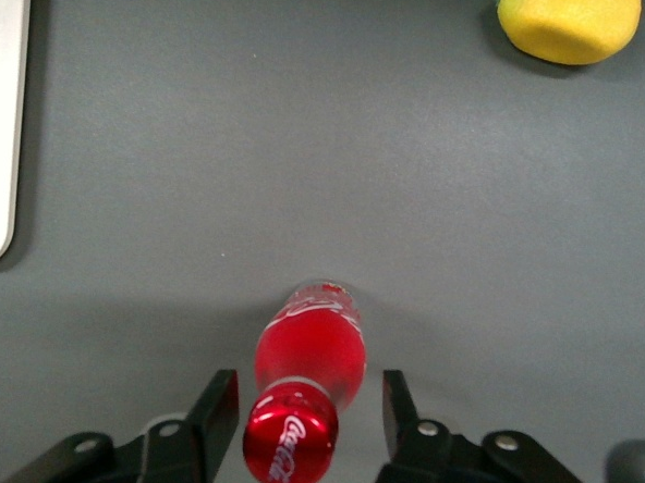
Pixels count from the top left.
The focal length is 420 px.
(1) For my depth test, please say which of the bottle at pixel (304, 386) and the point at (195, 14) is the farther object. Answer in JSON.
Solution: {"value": "point at (195, 14)"}
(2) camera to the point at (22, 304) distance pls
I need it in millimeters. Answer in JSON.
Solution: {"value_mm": 313}
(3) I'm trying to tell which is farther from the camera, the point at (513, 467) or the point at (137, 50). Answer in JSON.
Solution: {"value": "point at (137, 50)"}
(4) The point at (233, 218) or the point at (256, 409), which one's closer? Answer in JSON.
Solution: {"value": "point at (256, 409)"}
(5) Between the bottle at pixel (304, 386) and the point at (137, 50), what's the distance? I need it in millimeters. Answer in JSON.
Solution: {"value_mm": 278}
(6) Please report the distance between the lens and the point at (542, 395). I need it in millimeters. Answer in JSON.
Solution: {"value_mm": 300}
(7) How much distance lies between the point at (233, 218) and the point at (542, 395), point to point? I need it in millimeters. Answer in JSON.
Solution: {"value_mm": 259}
